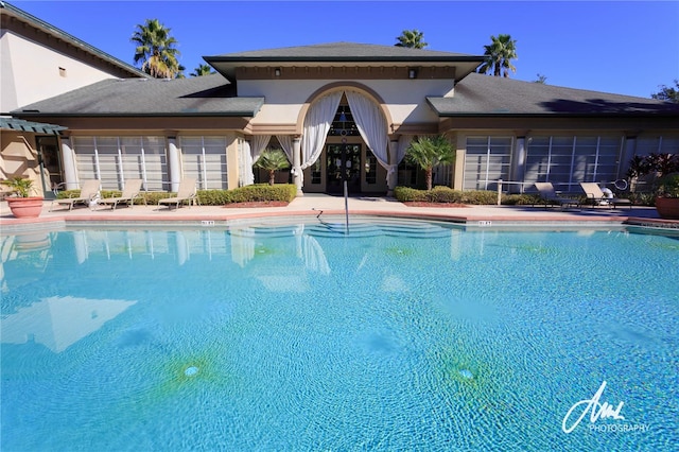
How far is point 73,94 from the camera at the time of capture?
17469 mm

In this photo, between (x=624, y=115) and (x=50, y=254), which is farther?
(x=624, y=115)

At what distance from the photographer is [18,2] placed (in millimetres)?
14703

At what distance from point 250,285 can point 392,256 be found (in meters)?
3.36

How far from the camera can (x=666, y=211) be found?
1106 centimetres

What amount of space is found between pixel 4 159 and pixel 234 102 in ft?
32.4

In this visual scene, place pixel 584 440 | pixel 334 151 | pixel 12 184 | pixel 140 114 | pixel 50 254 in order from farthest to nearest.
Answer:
pixel 334 151, pixel 140 114, pixel 12 184, pixel 50 254, pixel 584 440

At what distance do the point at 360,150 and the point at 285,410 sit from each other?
59.3 ft

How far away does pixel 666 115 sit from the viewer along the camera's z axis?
1445cm

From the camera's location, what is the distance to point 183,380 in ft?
12.0

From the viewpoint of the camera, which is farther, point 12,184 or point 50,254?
point 12,184

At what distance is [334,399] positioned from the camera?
11.1 feet

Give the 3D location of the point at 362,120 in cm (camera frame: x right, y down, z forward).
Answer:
(107, -497, 1689)

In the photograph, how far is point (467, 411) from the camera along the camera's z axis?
126 inches

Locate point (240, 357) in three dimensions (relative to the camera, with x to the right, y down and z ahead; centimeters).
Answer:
(-114, 150, 411)

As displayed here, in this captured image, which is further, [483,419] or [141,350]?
[141,350]

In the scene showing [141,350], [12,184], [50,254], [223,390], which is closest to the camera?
[223,390]

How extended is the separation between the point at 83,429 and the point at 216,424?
3.63 ft

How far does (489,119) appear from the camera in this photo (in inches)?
572

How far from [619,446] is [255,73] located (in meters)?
16.9

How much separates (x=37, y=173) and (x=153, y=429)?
59.1ft

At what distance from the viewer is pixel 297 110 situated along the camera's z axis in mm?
16422

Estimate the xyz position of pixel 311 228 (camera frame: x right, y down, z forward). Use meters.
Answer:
(-0.88, 0.08, 11.22)
